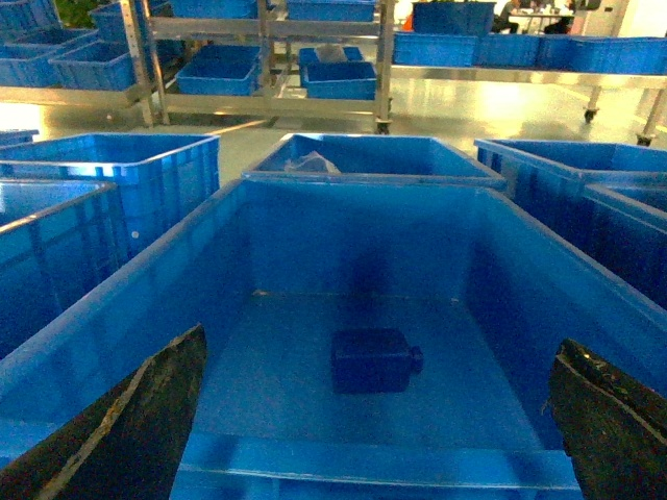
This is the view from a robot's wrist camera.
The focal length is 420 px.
Q: What's nearer the camera in this picture, pixel (177,421) or pixel (339,324)?
A: Pixel (177,421)
Q: How far from the camera would you say pixel (400,358) is in cm? Roughly is fine.
A: ~39 cm
Q: If you measured from the camera, would pixel (599,364) or pixel (26,417) be closer?
A: Pixel (599,364)
Q: What's the length of the vector from pixel (177,421) to pixel (599,364) in cm? Roughly is fine.
A: ~9 cm
